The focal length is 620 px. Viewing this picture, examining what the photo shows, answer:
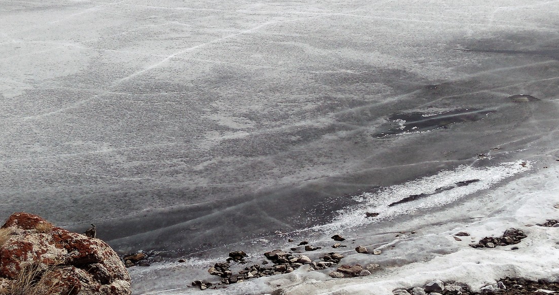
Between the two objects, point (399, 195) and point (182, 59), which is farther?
point (182, 59)

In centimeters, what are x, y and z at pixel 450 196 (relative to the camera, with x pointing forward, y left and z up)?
(606, -167, -48)

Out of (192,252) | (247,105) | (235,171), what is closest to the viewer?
(192,252)

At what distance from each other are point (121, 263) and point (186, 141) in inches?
110

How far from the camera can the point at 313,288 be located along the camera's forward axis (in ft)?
14.5

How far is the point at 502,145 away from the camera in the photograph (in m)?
7.12

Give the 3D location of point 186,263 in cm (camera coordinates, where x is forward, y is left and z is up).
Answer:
(511, 78, -97)

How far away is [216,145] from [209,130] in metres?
0.43

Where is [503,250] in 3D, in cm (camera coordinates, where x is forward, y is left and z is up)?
(491, -177, -81)

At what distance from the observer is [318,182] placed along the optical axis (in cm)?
633

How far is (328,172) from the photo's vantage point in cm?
652

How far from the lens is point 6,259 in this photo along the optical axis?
13.1 feet

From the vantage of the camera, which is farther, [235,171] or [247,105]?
[247,105]

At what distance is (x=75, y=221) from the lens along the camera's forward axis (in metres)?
5.59

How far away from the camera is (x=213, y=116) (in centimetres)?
775

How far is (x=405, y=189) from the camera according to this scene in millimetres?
6229

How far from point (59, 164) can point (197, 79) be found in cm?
289

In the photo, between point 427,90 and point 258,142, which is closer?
point 258,142

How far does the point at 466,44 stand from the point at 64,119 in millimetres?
6618

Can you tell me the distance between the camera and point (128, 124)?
7.49 m

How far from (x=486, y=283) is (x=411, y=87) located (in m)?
4.75

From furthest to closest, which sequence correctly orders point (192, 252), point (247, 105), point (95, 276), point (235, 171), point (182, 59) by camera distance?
1. point (182, 59)
2. point (247, 105)
3. point (235, 171)
4. point (192, 252)
5. point (95, 276)

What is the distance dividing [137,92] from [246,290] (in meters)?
4.60
